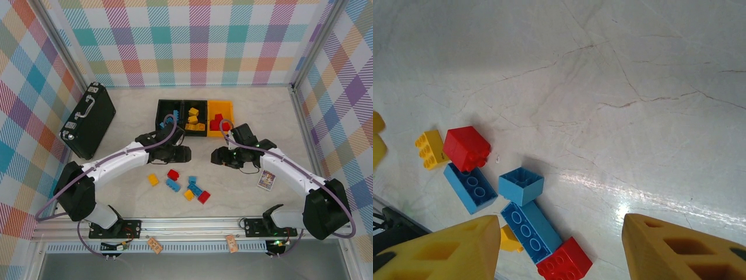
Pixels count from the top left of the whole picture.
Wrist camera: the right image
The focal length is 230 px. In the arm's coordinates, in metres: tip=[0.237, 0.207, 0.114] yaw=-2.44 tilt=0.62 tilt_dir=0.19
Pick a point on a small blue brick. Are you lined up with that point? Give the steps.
Small blue brick: at (521, 185)
Spot straight below the gripper: (630, 165)
Error right in the image ≈ -0.091 m
Error up in the image ≈ -0.026 m
Image right, in the arm's axes = (cos(yaw), sin(yaw)) = (cos(-2.44), sin(-2.44)) = (-0.764, -0.645)
Image up, in the arm's axes = (-sin(yaw), cos(yaw)) = (0.645, -0.764)
Move = error right * image right + error up * image up = -0.091 * (-0.764, -0.645) + (-0.026) * (0.645, -0.764) = (0.053, 0.079) m
Target = tip + move = (0.237, 0.207) + (0.053, 0.079) = (0.290, 0.286) m
Distance to move = sqrt(0.053^2 + 0.079^2) = 0.095 m
Lined up (within 0.02 m)? 0.095 >= 0.02, so no
